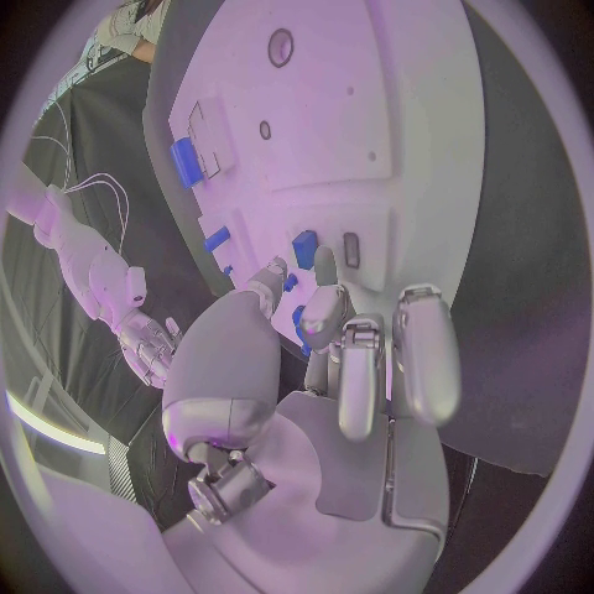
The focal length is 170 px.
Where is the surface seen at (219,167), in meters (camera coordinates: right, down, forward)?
(-0.082, -0.109, 0.141)

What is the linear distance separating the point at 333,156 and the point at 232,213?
0.507ft

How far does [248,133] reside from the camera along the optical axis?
0.115m

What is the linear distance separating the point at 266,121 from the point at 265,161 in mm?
27

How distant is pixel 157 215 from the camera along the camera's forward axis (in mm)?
725

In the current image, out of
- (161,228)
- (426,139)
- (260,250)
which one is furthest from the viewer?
(161,228)

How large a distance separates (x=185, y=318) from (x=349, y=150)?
130.0cm

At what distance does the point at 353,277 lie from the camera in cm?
13.0

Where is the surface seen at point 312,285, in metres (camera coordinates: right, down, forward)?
(0.014, -0.013, 0.189)

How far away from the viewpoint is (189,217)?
0.367m

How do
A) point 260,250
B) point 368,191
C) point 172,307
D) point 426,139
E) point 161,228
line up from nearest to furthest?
point 426,139 < point 368,191 < point 260,250 < point 161,228 < point 172,307

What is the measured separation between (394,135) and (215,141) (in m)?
0.159

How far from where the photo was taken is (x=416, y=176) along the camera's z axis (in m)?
0.068

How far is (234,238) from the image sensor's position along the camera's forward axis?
0.221 meters

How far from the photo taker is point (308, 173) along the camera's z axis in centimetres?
10.4

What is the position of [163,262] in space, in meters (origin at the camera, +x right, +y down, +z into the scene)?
(-0.846, -0.183, 0.838)

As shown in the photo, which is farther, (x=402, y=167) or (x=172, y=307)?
(x=172, y=307)

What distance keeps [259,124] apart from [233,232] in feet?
0.433

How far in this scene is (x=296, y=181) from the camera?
113mm

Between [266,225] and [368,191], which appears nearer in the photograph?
[368,191]

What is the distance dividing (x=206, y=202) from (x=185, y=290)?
3.220 ft

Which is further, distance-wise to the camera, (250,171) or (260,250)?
(260,250)

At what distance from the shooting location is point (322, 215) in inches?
4.62
